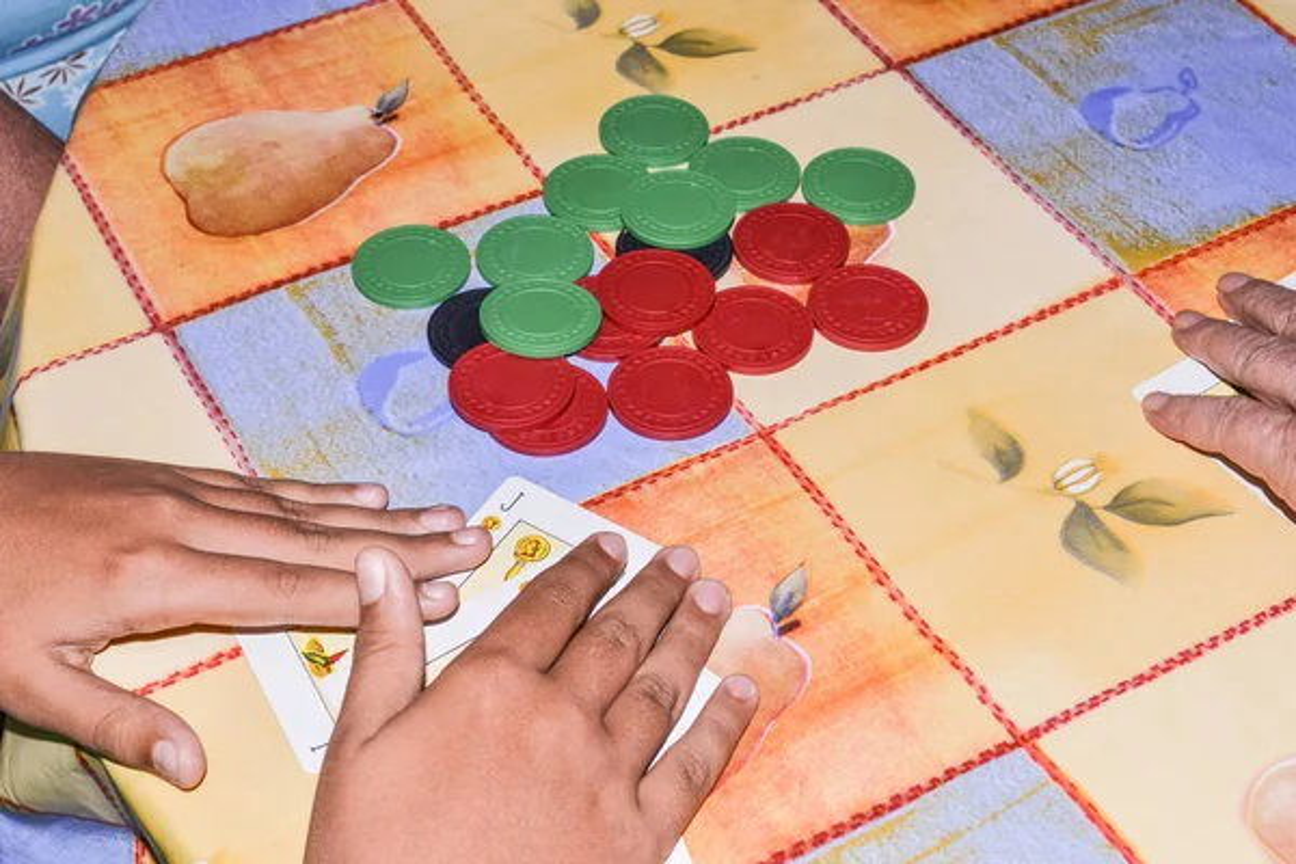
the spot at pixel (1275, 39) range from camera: 86 cm
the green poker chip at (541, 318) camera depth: 74 cm
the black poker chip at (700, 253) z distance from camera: 77 cm
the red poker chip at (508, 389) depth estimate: 73 cm
